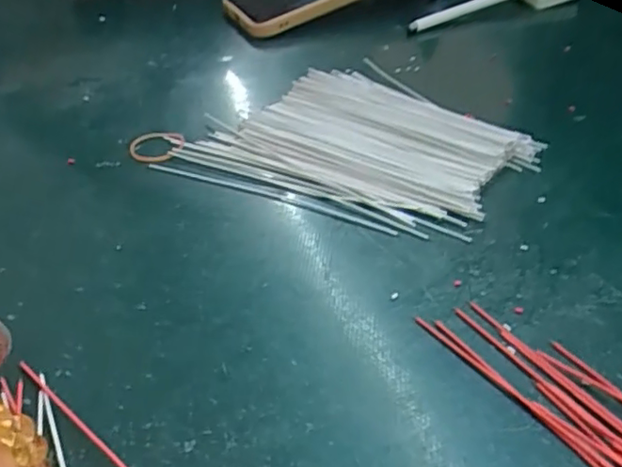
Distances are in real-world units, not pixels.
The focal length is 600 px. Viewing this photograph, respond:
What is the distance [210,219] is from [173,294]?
48 mm

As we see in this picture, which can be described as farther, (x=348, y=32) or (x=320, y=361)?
(x=348, y=32)

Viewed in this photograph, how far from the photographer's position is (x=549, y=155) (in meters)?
0.298

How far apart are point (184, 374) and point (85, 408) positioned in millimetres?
35

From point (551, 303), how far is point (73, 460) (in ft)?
0.574

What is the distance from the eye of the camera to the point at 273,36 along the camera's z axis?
0.409 m

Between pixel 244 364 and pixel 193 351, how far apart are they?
0.81 inches

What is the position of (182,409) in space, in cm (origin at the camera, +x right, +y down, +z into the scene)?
(-4.4, 5.9, 20.5)

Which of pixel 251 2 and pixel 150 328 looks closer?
pixel 150 328

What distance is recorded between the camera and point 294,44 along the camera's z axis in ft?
1.329

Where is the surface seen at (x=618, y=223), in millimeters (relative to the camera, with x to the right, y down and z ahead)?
(130, -4, 254)

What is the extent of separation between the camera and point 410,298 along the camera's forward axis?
0.235 meters

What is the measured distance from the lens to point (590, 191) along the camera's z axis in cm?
27.1

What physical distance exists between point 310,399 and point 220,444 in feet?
0.107

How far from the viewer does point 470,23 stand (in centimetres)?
41.0

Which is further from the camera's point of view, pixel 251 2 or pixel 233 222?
pixel 251 2

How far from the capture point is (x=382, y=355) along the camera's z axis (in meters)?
0.216

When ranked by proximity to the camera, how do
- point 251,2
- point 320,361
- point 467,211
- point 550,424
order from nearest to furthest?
point 550,424 → point 320,361 → point 467,211 → point 251,2

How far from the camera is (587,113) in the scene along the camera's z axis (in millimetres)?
321

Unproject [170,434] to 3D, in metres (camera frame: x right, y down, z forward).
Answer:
(-0.046, 0.066, 0.198)

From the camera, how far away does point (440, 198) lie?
274 mm

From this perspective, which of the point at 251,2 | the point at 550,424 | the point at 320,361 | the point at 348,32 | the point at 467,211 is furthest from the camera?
the point at 251,2

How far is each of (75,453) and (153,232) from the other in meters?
0.113
